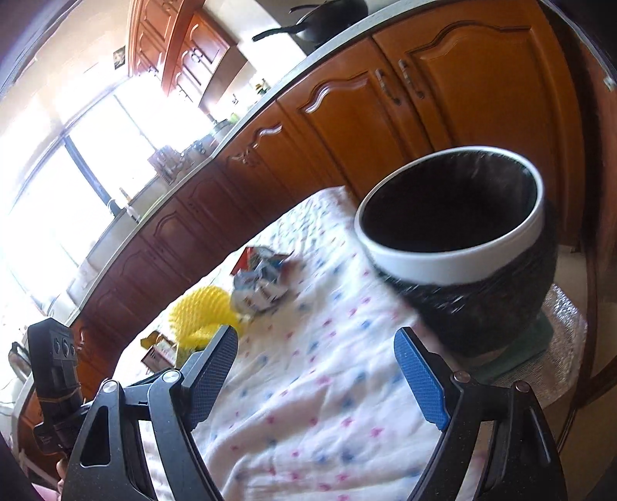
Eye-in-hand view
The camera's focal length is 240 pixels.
Guess how far the surface at <154, 286> is from the lens. In mm, please.
1387
Give the pixel coordinates of the bin. (Use "skip" if it's out of view.)
<463, 266>
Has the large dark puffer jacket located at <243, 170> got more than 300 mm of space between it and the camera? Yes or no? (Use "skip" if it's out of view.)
skip
